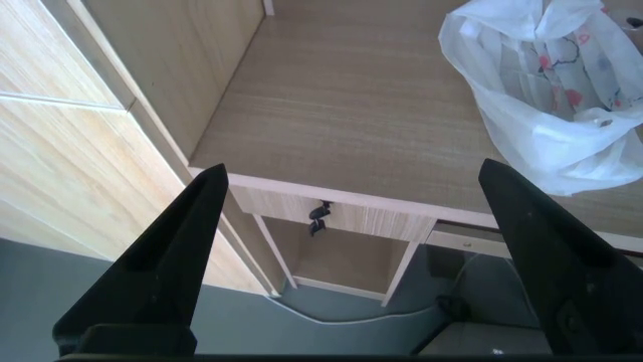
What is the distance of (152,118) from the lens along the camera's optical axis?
32.9 cm

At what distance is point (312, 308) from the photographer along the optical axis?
3.098ft

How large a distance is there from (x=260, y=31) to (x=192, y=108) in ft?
0.710

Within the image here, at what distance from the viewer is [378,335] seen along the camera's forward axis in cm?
89.7

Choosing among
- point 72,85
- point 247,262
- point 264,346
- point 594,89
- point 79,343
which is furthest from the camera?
point 264,346

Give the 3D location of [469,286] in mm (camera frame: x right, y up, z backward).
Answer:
(432, -285, -947)

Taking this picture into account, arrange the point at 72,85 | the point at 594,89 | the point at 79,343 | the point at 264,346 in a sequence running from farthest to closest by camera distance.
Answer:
the point at 264,346 → the point at 594,89 → the point at 72,85 → the point at 79,343

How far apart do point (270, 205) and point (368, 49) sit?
0.274 m

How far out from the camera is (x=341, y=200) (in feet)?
1.242

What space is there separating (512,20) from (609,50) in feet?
0.390

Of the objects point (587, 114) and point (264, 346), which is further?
point (264, 346)

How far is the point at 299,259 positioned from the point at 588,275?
84.5cm

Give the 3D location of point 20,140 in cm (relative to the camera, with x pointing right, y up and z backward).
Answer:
(-35.5, 5.7, -38.6)

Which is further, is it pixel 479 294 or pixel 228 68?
pixel 479 294

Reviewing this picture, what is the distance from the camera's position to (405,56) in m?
0.480

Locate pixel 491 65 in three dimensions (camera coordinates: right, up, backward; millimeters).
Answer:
(223, 158, -423)

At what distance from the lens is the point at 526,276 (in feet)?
0.326

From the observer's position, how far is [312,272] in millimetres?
878

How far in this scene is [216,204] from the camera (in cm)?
11.7

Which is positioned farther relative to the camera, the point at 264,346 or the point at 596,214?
the point at 264,346

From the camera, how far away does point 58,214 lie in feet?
2.053

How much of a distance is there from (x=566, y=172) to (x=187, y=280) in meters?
0.354

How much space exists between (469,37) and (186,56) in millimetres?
376
